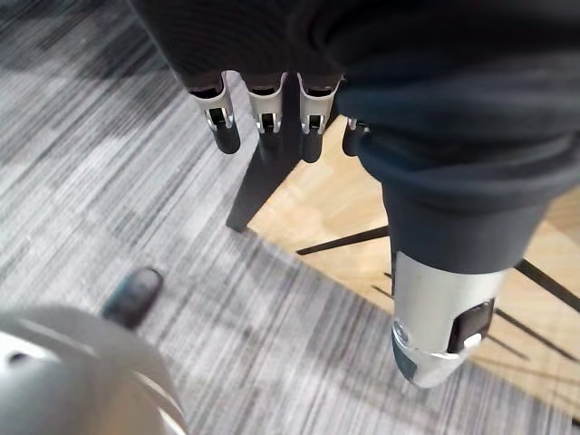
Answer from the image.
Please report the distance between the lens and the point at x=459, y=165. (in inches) 2.5
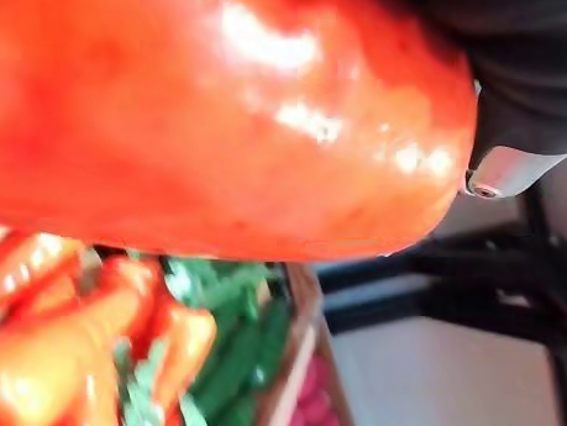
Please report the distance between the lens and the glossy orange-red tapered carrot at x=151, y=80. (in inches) 2.1
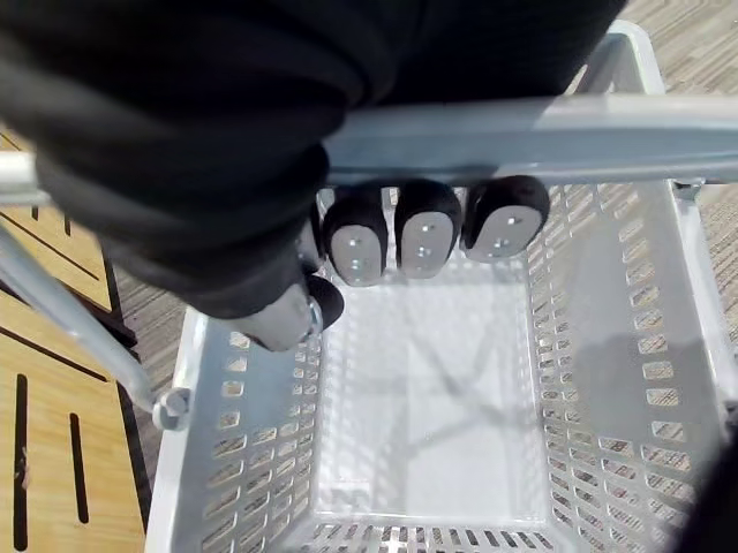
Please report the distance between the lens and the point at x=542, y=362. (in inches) 12.1
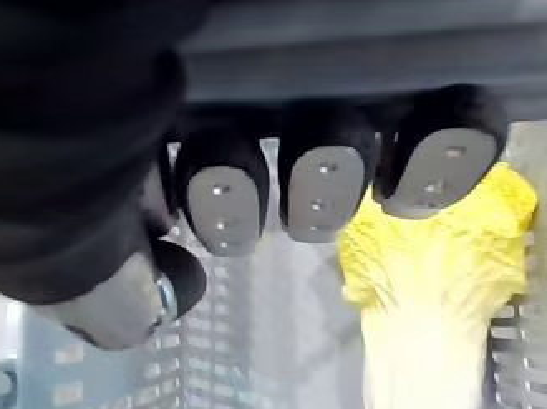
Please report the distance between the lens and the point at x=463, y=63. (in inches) 3.1
